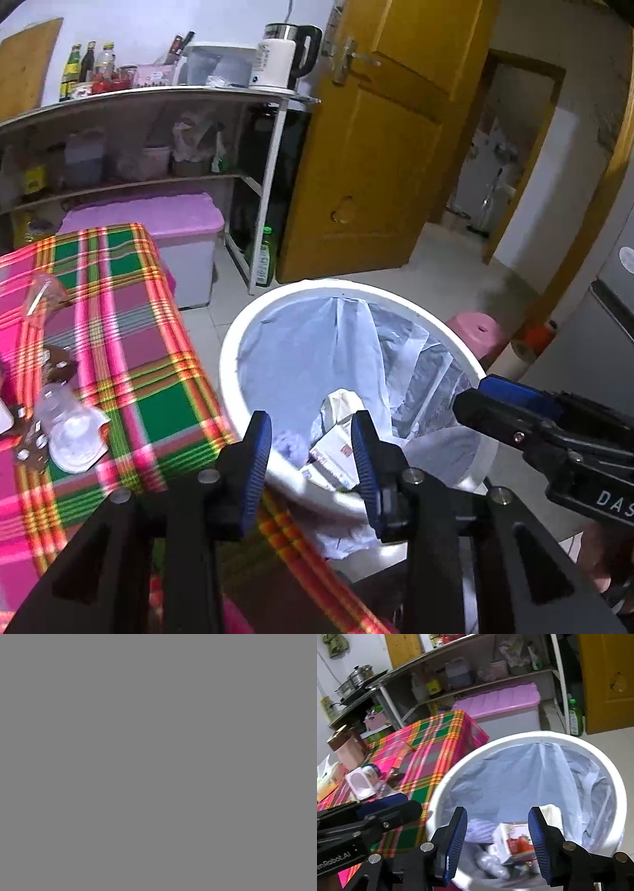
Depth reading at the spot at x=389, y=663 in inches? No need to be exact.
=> Approximately 49 in.
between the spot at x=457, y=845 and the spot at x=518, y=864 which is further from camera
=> The spot at x=518, y=864.
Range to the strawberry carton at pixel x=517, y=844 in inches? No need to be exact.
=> Approximately 8 in.
